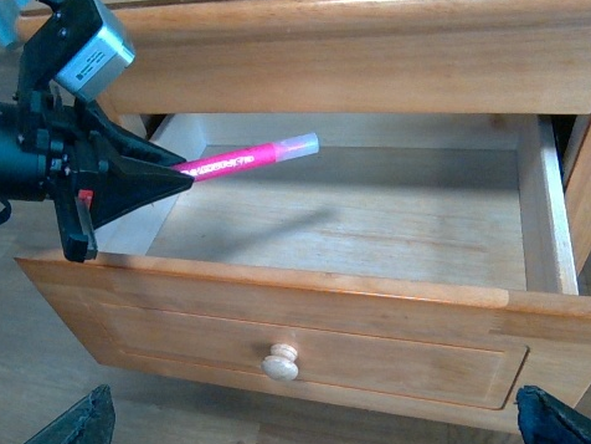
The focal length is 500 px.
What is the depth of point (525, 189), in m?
0.414
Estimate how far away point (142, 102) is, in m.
0.422
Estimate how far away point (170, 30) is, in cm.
35.3
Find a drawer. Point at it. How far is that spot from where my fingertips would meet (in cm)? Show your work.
Where the fingertips would meet: at (305, 398), depth ≈ 10.0 cm
Drawer: at (402, 255), depth ≈ 42.1 cm
Forward = object depth - fingertip depth = 42.1 - 10.0 = 32.1 cm
Right of the fingertips ≈ 10.8 cm
Down from the fingertips ≈ -5.0 cm
Straight-line distance = √(forward² + right² + down²) = √(32.1² + 10.8² + (-5.0)²) = 34.2 cm
